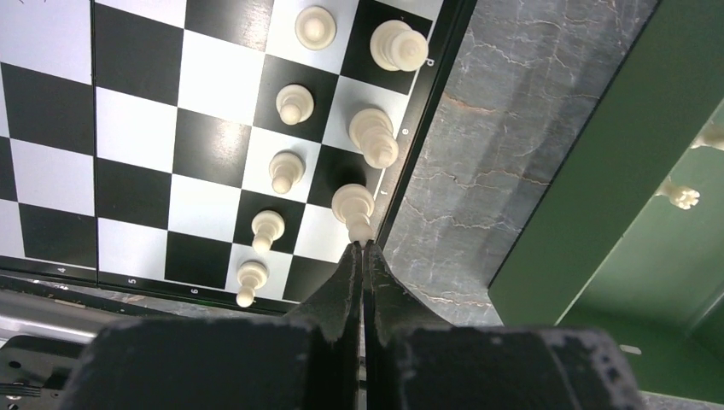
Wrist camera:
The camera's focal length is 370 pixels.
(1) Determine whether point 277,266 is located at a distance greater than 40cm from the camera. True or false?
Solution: False.
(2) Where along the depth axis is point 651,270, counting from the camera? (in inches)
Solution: 10in.
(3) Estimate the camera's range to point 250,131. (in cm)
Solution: 16cm.
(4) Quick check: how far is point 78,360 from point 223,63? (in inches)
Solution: 8in.
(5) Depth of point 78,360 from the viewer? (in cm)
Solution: 22cm.
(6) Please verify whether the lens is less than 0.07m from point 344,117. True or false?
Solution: False.
